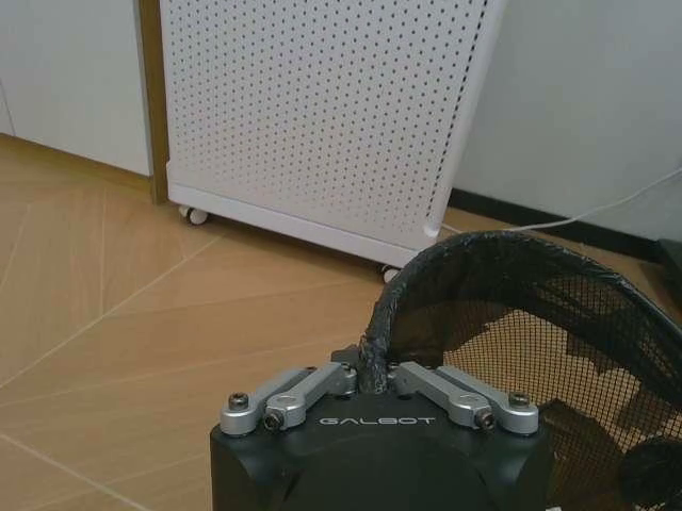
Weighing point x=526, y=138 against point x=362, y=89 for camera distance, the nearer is point x=362, y=89.
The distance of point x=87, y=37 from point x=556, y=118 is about 103.7 centimeters.
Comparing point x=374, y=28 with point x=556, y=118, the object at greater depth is point x=556, y=118.
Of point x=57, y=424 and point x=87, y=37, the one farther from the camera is point x=87, y=37.
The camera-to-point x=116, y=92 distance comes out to 82.6 centimeters.
